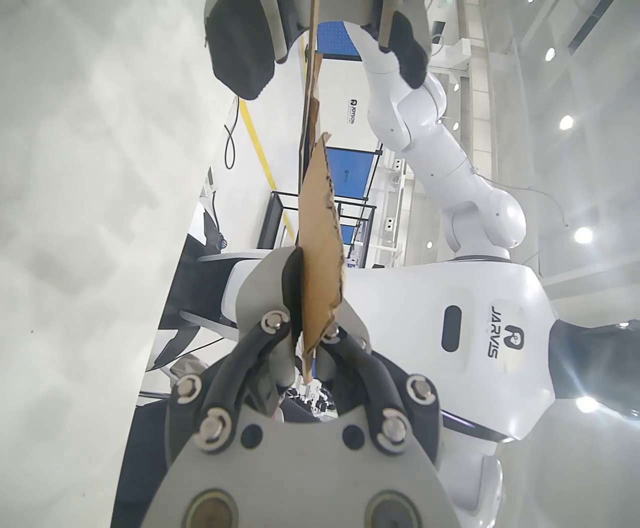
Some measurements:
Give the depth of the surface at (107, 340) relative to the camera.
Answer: 0.28 m.
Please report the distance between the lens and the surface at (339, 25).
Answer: 2.40 m.
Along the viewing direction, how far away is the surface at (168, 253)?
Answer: 0.36 m.
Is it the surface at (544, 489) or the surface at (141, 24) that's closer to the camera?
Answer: The surface at (141, 24).
